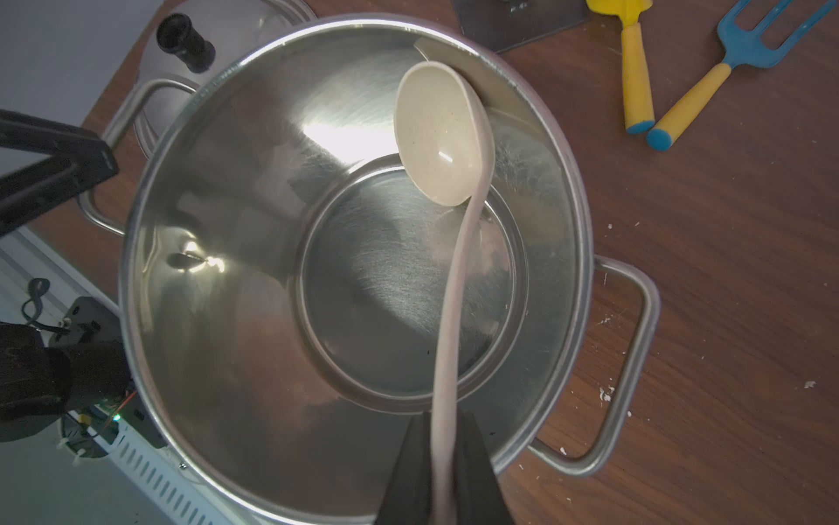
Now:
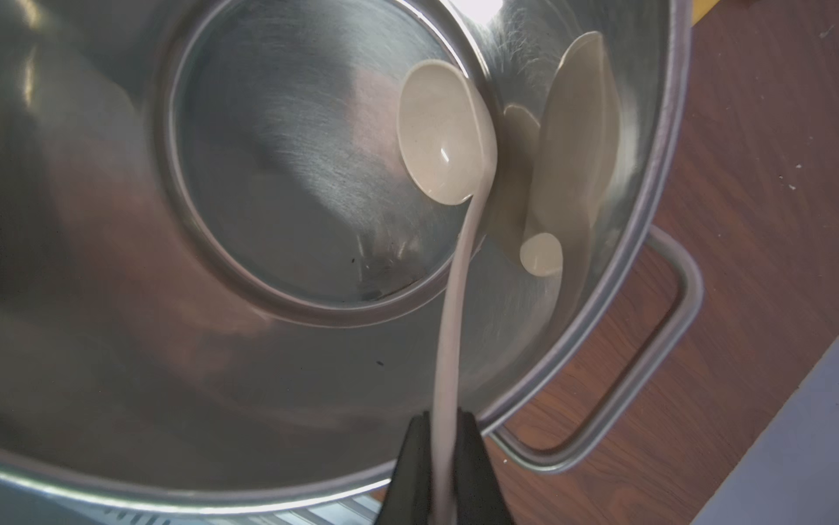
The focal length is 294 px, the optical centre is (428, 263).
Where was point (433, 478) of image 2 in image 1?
on the gripper
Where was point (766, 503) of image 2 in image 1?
out of view
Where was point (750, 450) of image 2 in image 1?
out of view
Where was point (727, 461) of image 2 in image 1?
out of view
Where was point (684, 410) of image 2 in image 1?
out of view
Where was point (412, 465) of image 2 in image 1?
on the gripper
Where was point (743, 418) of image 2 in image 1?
out of view
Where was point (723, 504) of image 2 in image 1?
out of view
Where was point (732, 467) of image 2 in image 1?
out of view
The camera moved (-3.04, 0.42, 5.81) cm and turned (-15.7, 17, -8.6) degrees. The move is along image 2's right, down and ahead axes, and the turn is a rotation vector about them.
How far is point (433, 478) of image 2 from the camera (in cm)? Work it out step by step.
Same point in image 1: it moves with the camera, so can't triangulate
Depth: about 7.1 cm
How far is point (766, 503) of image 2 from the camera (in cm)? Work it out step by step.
Same point in image 1: out of view, so can't triangulate
Depth: about 37.4 cm
